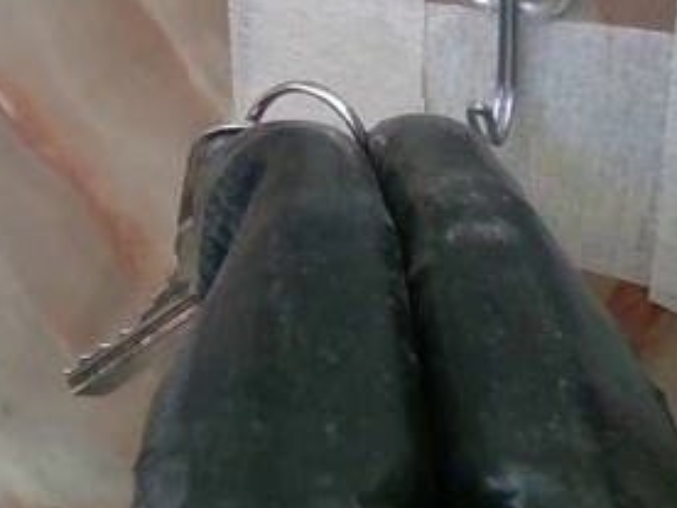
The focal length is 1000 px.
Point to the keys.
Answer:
(204, 258)

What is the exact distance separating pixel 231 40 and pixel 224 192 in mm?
53

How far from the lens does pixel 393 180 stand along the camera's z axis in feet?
0.304

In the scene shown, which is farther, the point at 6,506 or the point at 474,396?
the point at 6,506

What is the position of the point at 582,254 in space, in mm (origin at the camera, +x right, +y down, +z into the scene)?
(30, 0, 123)

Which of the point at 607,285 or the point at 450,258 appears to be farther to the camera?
the point at 607,285

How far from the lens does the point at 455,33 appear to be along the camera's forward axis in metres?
0.119

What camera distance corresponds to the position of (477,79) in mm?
120

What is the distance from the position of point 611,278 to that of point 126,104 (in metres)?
0.087

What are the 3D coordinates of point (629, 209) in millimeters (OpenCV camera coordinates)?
(34, -5, 116)

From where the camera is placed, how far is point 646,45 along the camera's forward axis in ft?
0.344

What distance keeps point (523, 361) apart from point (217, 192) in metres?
0.045

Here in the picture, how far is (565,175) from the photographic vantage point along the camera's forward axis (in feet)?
0.390

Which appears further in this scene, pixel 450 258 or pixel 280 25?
pixel 280 25

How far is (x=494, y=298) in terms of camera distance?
0.065 m

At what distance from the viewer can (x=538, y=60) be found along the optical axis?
0.372 ft

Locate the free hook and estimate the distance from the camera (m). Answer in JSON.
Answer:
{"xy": [506, 30], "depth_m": 0.114}

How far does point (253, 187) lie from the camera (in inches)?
3.50
